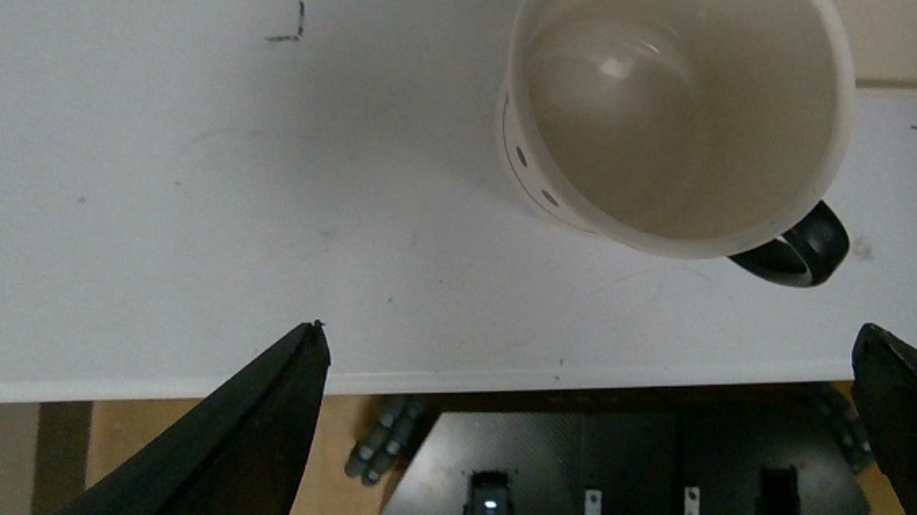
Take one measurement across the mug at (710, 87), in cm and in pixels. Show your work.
Physical size: about 9.4 cm
Opposite edges: (510, 40), (850, 120)
Apparent size = sqrt((850 - 510)^2 + (120 - 40)^2) = 349 px
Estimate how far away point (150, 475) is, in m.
0.067
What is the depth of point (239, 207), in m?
0.231
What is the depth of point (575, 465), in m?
0.821
